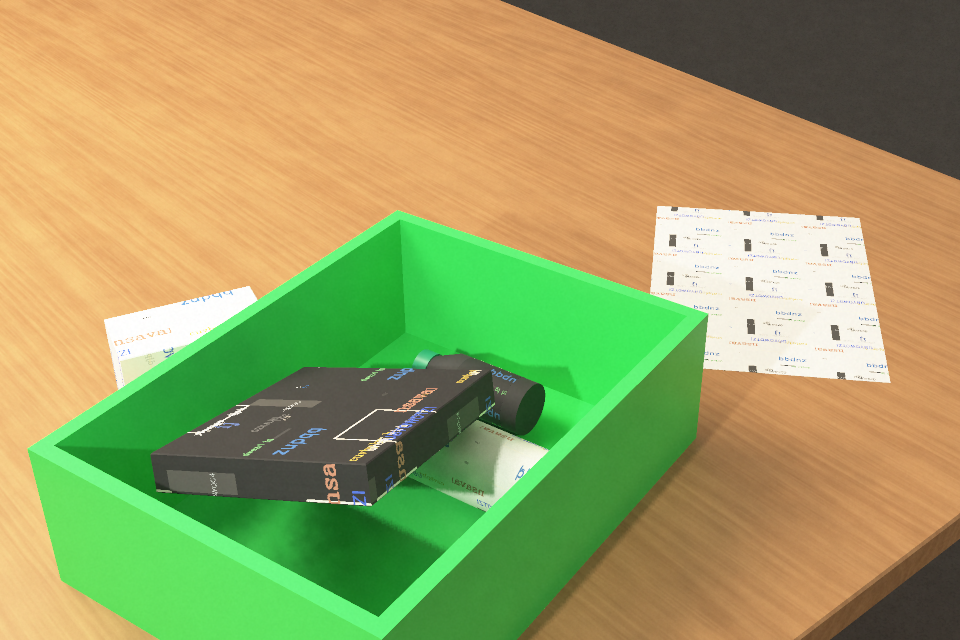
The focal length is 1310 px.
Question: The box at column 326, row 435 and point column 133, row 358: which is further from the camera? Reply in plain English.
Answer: I'd go with point column 133, row 358.

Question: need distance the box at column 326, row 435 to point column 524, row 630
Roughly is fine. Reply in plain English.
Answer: Somewhere around 0.19 m.

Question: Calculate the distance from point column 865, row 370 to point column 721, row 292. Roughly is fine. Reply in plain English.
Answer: approx 0.17 m

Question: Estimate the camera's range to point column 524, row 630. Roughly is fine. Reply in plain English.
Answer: About 0.89 m.

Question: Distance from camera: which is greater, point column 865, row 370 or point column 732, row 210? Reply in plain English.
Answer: The farther one is point column 732, row 210.

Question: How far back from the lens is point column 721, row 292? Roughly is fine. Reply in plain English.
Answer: About 1.25 m.

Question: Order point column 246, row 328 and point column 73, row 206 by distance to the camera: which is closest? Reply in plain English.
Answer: Going with point column 246, row 328.

